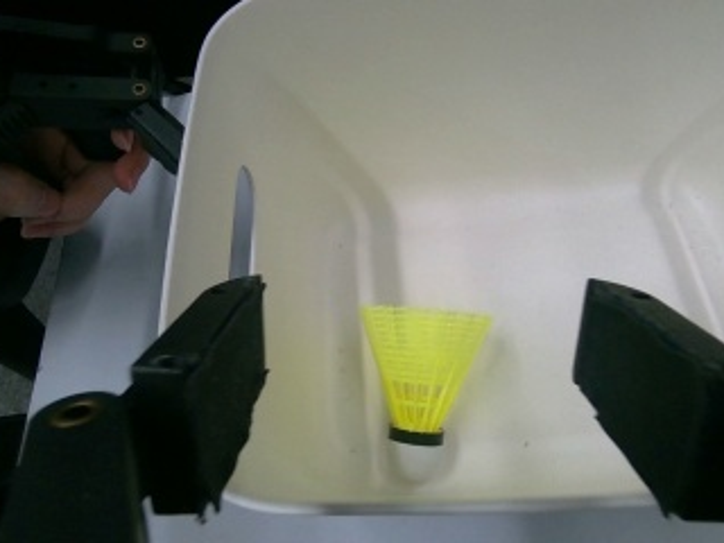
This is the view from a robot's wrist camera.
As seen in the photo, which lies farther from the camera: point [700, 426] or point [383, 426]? Point [383, 426].
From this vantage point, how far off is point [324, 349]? 26.4 cm.
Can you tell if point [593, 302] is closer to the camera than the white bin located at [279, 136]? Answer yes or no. Yes.
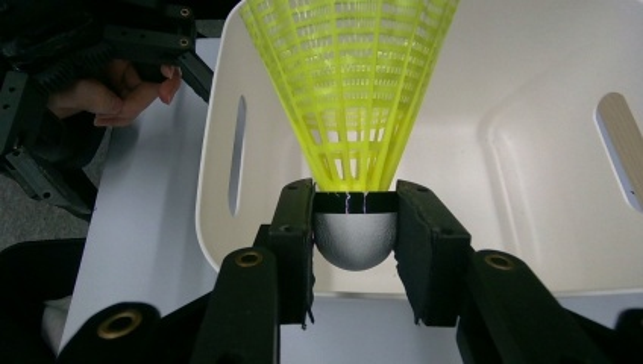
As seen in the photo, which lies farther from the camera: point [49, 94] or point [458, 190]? Point [458, 190].
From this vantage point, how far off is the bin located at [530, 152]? 29.3 cm.
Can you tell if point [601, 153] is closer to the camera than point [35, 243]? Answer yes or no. Yes.
